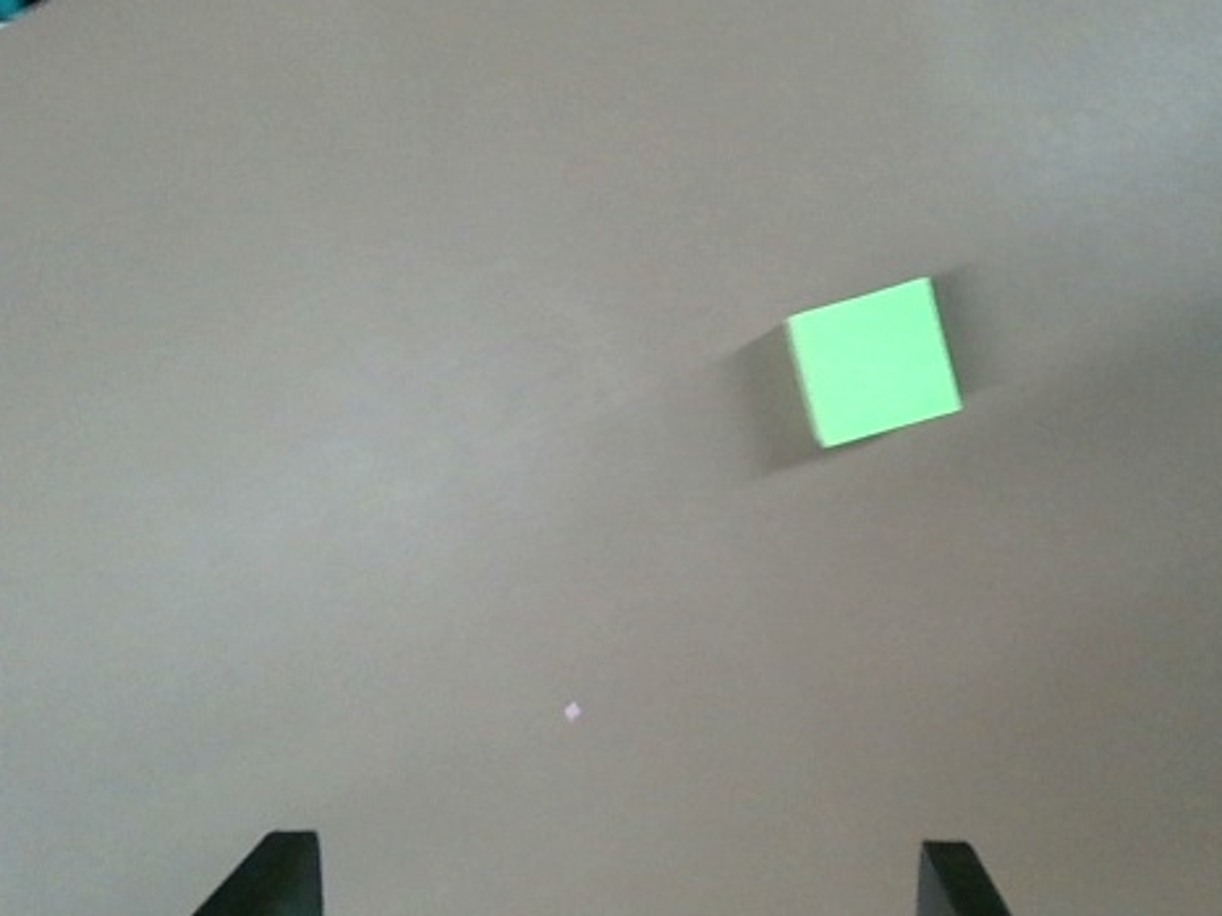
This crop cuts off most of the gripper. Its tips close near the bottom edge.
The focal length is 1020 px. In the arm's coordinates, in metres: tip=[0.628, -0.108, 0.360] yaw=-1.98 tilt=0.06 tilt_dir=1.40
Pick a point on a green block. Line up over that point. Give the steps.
Green block: pixel (872, 359)
Where the gripper would land: (708, 556)
Gap right in the image ≈ 0.077 m
Gap up in the image ≈ 0.097 m
Image right, in the arm's axes = (cos(yaw), sin(yaw)) = (cos(-1.98), sin(-1.98)) = (-0.398, -0.917)
Image up, in the arm's axes = (-sin(yaw), cos(yaw)) = (0.917, -0.398)
Move = gap right · image right + gap up · image up = 0.077 · (-0.398, -0.917) + 0.097 · (0.917, -0.398) = (0.058, -0.109) m
Target = tip + move = (0.628, -0.108) + (0.058, -0.109) = (0.686, -0.217) m
Distance to move = √(0.058² + (-0.109)²) = 0.123 m
Lined up already (within 0.02 m)? 0.123 ≥ 0.02, so no
